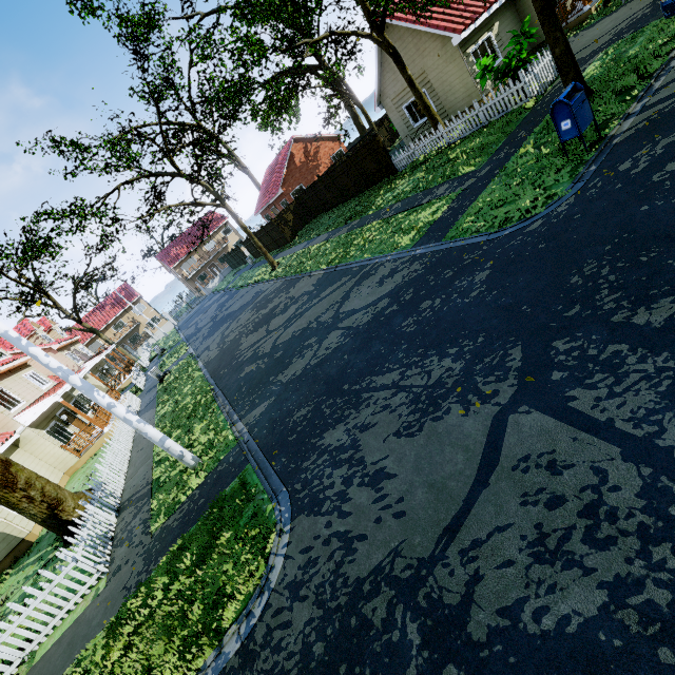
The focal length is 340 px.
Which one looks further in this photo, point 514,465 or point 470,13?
point 470,13

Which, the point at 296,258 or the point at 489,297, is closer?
the point at 489,297

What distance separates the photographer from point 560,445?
3.43 metres

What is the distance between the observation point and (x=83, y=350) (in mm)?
34688

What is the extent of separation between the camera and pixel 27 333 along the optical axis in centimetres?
2788

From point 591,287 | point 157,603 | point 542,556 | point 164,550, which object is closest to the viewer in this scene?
point 542,556

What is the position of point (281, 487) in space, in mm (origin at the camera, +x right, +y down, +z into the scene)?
(-983, 2618, 5879)

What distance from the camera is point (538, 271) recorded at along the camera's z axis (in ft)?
18.4

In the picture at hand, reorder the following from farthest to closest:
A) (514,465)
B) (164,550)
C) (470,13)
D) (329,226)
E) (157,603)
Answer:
(329,226)
(470,13)
(164,550)
(157,603)
(514,465)

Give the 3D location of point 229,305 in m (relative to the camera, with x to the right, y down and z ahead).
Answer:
(-8.78, -2.61, 27.41)

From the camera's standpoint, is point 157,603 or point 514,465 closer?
point 514,465

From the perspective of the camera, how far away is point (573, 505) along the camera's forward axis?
9.84 ft

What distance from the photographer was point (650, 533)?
2.57m

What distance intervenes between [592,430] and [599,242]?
11.0 ft

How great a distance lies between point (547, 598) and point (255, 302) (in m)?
19.6

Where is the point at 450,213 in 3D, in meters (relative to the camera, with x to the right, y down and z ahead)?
(3.37, -3.69, 10.04)

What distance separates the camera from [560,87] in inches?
462

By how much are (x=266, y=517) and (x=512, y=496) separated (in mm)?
3880

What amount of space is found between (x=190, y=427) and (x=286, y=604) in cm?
831

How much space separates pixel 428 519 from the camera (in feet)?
12.3

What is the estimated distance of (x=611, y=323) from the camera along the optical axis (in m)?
4.05

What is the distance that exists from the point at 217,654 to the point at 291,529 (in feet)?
5.25

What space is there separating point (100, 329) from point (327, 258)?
52.6 metres
